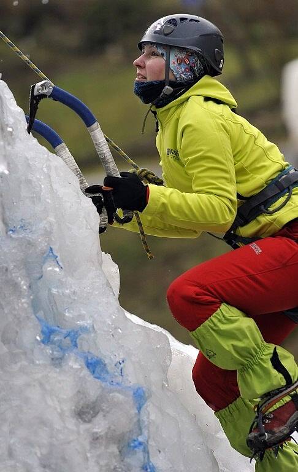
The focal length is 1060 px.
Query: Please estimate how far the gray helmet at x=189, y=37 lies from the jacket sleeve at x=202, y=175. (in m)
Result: 0.51 meters.
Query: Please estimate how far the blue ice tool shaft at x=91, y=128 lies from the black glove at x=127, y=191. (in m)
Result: 0.24 meters.
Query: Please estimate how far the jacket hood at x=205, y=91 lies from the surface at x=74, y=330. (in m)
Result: 0.98 meters.
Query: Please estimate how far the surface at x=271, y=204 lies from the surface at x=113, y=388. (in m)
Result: 0.90 meters.
